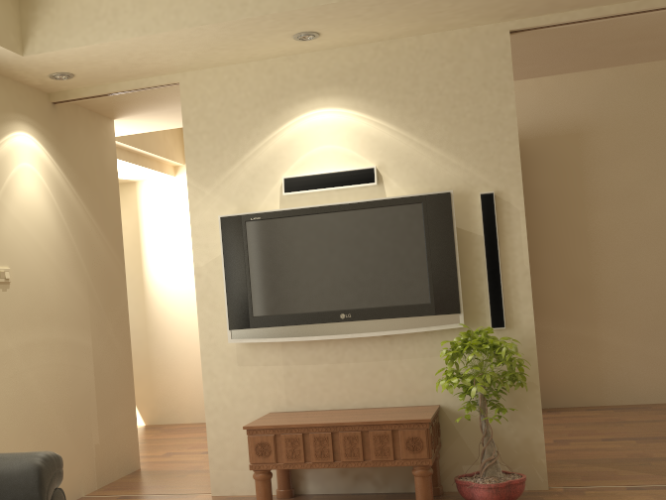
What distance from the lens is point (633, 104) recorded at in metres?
7.98

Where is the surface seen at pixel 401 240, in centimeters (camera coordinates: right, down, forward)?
(38, -5, 498)

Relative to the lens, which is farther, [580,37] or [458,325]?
[580,37]

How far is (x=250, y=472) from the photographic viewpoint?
5.23m

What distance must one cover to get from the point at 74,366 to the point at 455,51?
305 cm

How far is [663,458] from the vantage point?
5.51 meters

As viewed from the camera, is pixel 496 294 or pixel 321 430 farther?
pixel 496 294

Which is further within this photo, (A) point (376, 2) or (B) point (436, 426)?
(B) point (436, 426)

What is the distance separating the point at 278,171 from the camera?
5258 mm

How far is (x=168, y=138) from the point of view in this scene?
849 cm

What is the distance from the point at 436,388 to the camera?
4712 mm

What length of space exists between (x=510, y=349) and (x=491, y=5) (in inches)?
70.5

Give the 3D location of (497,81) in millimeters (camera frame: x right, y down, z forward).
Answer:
(910, -934, 5017)

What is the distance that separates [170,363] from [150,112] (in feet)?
10.6

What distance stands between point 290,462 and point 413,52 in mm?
2410

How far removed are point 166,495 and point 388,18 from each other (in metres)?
3.12

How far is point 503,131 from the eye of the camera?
5.00 meters

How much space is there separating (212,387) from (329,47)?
7.02 ft

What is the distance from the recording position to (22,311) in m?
5.03

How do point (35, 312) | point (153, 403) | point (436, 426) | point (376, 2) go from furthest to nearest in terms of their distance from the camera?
point (153, 403) → point (35, 312) → point (436, 426) → point (376, 2)

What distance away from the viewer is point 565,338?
8024 mm

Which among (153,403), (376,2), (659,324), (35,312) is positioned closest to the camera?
(376,2)

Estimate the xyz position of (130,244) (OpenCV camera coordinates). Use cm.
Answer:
(-208, -6, 892)
